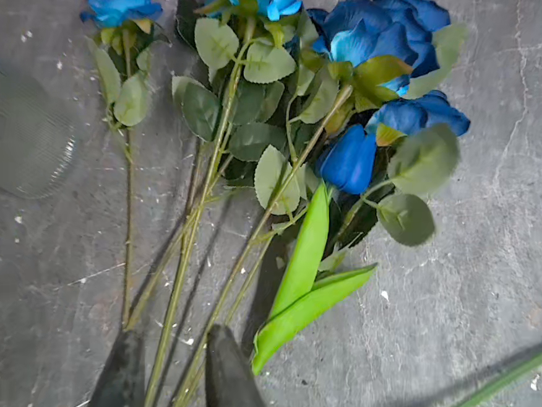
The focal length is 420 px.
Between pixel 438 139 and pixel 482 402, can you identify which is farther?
pixel 482 402

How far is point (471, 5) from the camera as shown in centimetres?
36.7

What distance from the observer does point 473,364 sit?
326 millimetres

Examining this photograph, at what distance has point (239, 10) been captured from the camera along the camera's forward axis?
0.878 feet

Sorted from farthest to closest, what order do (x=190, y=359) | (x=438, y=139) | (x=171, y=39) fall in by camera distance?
(x=171, y=39)
(x=190, y=359)
(x=438, y=139)

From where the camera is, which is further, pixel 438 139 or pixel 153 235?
pixel 153 235

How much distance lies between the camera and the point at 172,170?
33.9 centimetres

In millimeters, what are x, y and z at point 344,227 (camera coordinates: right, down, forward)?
(45, 12, 301)

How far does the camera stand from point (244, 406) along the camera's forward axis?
7.7 cm

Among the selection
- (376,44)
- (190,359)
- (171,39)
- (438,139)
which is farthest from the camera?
(171,39)

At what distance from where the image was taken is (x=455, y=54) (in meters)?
0.28

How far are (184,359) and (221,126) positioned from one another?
0.527 feet

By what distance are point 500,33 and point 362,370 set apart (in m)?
0.26

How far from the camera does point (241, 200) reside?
1.107ft

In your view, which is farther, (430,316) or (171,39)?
(171,39)

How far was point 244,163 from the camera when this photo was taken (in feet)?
0.99

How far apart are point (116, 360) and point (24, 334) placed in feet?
0.96

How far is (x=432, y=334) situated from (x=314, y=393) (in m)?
0.09

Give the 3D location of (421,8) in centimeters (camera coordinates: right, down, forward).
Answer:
(10.0, -12.6, 29.7)

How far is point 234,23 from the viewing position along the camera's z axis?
0.28 m

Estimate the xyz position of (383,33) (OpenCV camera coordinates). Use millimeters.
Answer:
(62, -91, 243)

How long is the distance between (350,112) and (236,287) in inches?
5.69

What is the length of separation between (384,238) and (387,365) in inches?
3.02
